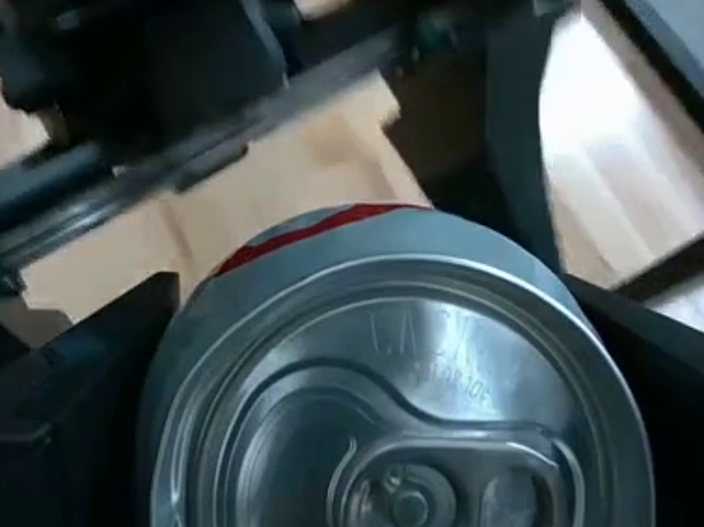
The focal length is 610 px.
The gap from the gripper tips to the can near column 388, row 401 is around 41 millimetres.
